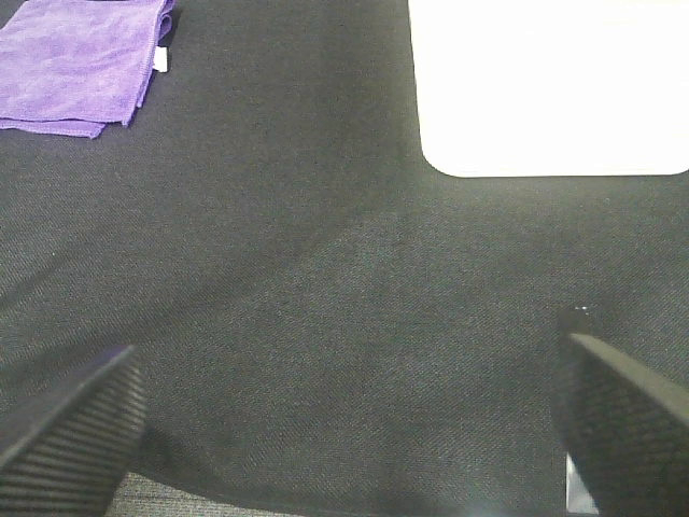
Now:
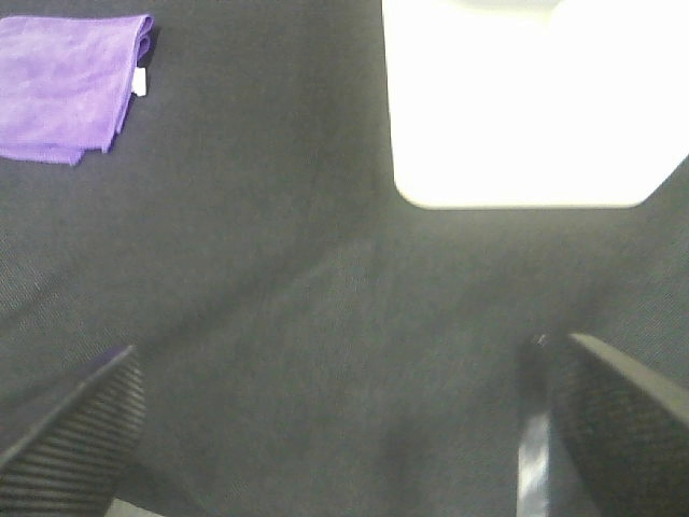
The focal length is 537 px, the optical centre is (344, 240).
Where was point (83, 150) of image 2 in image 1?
[103, 124]
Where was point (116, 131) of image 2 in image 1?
[137, 106]
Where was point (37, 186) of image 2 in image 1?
[56, 158]
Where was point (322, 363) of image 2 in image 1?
[348, 332]
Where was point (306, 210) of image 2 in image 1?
[330, 180]
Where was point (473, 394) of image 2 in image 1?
[511, 365]
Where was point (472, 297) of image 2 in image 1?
[507, 266]
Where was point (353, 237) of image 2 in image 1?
[379, 207]
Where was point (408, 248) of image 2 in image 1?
[438, 217]
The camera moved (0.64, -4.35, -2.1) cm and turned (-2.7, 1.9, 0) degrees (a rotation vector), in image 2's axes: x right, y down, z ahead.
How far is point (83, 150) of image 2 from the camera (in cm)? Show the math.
In image 1: (103, 124)
Lens distortion: small
Corrected for the turn = (103, 124) rotated by (2.7, -1.9, 0) degrees = (78, 95)
Parallax in y = 95 - 150 = -55 px
Pixels from centre = 95 - 240 = -145 px
Depth = (focal length * move down - pixels from centre * move ahead) / parallax = (537 * (-4.35) - (-145) * (-2.1)) / (-55) = (-2335.95 - 304.5) / (-55) = -2640.45 / (-55) = 48.0 cm
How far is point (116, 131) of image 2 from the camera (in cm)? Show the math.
In image 1: (137, 106)
Lens distortion: small
Corrected for the turn = (137, 106) rotated by (2.7, -1.9, 0) degrees = (113, 77)
Parallax in y = 77 - 131 = -54 px
Pixels from centre = 77 - 240 = -163 px
Depth = (focal length * move down - pixels from centre * move ahead) / parallax = (537 * (-4.35) - (-163) * (-2.1)) / (-54) = (-2335.95 - 342.3) / (-54) = -2678.25 / (-54) = 49.6 cm
